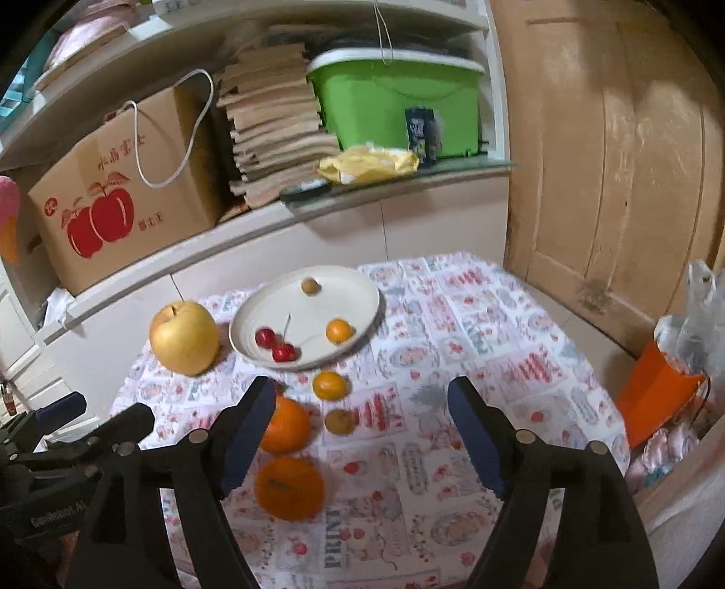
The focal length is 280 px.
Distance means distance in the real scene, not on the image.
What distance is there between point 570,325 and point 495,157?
56.7cm

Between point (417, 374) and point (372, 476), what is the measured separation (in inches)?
4.21

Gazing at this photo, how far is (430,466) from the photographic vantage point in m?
0.184

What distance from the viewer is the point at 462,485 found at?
0.548 feet

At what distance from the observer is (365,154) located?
0.444 metres

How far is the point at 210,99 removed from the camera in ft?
1.064

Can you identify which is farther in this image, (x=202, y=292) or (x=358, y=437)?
(x=202, y=292)

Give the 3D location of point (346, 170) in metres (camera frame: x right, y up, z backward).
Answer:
(-0.026, 0.222, -0.416)

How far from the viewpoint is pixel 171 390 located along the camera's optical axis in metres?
0.277

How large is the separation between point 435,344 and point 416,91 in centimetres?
53.4

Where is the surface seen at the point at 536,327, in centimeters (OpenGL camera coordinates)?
(19.9, -2.5, -27.2)

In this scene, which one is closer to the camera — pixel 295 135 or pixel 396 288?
pixel 396 288

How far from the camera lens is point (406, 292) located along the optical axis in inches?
14.48

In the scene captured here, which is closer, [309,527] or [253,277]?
[309,527]

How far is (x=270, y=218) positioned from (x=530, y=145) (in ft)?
2.655

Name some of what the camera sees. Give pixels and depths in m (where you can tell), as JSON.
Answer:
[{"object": "big yellow apple", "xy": [185, 338], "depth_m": 0.262}, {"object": "wooden door", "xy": [612, 181]}, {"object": "white plate", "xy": [254, 326]}, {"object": "orange bag", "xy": [657, 390]}, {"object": "small orange fruit", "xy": [331, 385], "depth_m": 0.243}, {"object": "brown fruit", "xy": [340, 422], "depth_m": 0.215}]

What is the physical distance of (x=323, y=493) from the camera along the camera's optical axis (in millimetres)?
167

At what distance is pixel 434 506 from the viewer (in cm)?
15.8
